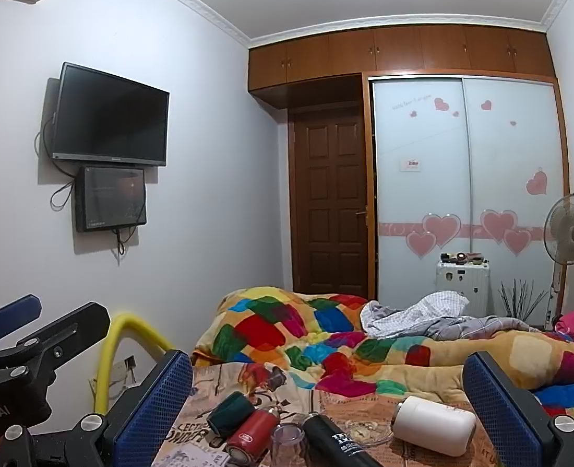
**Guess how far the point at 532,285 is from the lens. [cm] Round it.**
The point at 532,285 sits about 186 centimetres away.

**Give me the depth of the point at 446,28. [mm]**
Depth: 1973 millimetres.

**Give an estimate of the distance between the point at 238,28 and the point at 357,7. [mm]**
Somewhere around 1004 millimetres.

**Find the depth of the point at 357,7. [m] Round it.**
That's 2.04 metres.

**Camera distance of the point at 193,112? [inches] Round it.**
81 inches.

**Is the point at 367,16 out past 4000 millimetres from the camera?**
no

